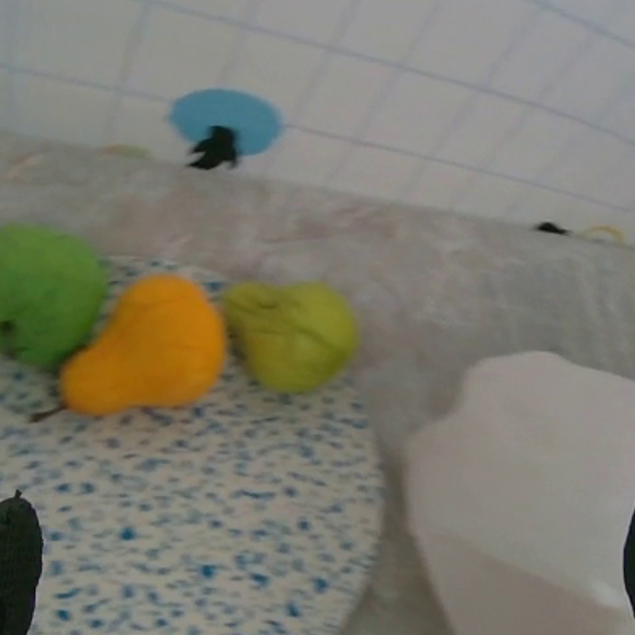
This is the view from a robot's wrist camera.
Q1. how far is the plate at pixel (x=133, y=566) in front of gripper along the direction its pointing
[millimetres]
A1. That'd be 138 millimetres.

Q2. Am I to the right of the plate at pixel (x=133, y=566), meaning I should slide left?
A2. yep

